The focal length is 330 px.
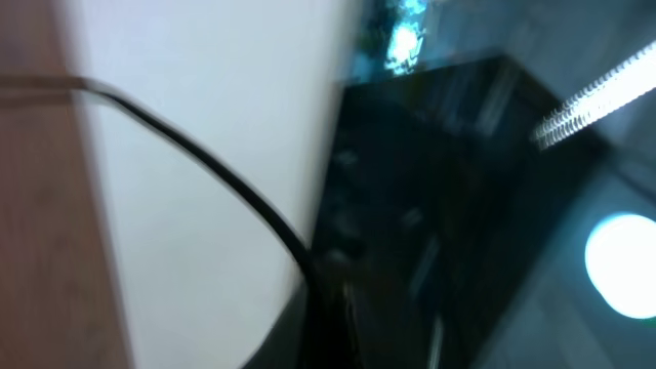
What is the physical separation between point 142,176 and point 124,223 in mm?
127

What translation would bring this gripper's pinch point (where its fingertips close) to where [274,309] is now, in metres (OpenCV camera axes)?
(-0.119, 0.232, 0.616)

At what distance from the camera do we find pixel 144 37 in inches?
18.22

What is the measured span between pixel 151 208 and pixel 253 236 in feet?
0.64

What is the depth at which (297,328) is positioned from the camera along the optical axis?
0.07 m

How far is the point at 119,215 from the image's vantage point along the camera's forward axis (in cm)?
62.6

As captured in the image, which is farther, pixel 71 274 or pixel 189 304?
pixel 189 304

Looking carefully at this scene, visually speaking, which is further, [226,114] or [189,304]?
[189,304]

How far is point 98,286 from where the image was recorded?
65.6 centimetres

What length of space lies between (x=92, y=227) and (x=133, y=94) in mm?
268

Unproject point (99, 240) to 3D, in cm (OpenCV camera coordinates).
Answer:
(-43.8, 10.5, 62.7)

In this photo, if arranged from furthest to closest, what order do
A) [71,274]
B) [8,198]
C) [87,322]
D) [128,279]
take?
[128,279] > [87,322] > [71,274] > [8,198]

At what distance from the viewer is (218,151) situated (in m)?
0.54

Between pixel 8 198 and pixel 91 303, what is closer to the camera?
pixel 8 198

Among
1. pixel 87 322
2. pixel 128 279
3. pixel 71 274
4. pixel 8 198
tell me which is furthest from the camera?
pixel 128 279

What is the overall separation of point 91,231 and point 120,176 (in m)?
0.12

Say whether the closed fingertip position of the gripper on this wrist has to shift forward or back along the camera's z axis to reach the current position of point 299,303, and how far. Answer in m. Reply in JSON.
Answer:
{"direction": "back", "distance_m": 0.017}

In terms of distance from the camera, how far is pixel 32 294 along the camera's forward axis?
1.656 ft

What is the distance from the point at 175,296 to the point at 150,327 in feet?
0.50

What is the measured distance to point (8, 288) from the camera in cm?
46.5

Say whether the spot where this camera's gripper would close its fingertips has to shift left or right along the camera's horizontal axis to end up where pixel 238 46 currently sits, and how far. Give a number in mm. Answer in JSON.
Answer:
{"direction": "left", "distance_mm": 125}

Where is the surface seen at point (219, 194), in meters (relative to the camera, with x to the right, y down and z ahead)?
(-0.191, 0.016, 0.577)

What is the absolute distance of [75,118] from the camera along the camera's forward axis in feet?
1.66

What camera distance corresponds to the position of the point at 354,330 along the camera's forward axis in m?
0.07

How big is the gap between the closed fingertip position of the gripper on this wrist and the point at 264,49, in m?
0.43

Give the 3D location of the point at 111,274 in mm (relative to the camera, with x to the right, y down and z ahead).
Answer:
(-454, 185, 683)

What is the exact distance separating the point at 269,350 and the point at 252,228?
0.56 m
